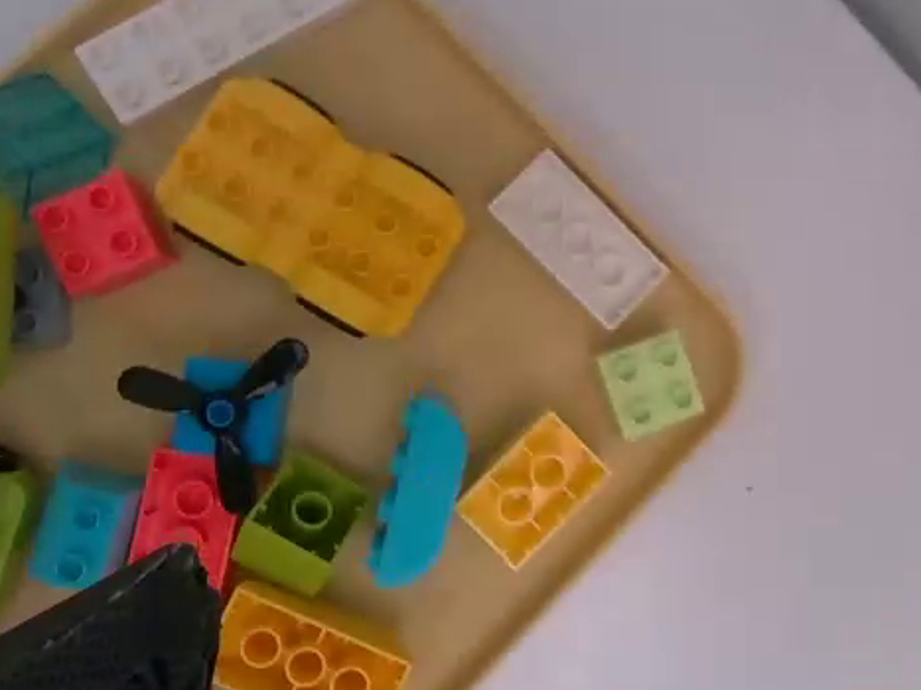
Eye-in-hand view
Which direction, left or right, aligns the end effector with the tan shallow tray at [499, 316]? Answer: Left
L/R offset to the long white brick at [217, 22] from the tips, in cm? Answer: 12.8 centimetres left
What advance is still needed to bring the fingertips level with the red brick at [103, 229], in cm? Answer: Approx. 17.2 centimetres
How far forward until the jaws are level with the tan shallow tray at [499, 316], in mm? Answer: Approx. 192 millimetres
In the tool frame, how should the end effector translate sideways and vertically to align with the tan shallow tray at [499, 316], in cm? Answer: 2.8 centimetres left / 5.7 centimetres down
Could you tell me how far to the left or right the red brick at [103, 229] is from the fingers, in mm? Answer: 158 millimetres left
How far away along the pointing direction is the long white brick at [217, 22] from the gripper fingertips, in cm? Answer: Approx. 22.3 centimetres
